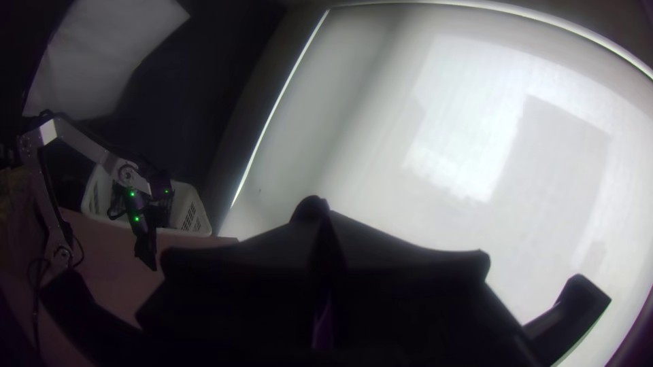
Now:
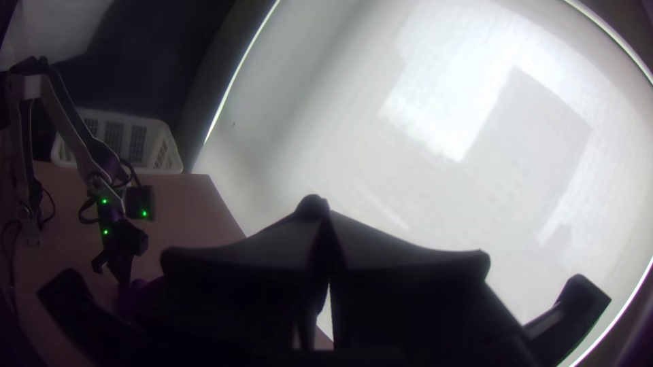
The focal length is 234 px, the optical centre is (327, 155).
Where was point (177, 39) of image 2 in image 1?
[199, 103]
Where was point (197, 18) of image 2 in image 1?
[216, 81]
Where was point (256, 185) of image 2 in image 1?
hidden
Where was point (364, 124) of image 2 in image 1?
[390, 178]
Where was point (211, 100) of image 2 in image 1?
[238, 163]
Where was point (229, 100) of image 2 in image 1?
[256, 163]
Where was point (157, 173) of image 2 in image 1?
[185, 234]
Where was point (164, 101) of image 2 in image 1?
[191, 163]
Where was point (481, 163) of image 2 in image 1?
[506, 199]
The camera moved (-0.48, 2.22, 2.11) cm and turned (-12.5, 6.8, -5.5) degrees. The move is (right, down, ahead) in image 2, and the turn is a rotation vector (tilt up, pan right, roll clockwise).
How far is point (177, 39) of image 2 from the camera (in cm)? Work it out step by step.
Same point in image 1: (199, 103)
Lens distortion: too large to triangulate
Depth by eye ≈ 115.3 cm
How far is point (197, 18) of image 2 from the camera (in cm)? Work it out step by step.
Same point in image 1: (216, 81)
Lens distortion: too large to triangulate
Depth by eye ≈ 115.4 cm
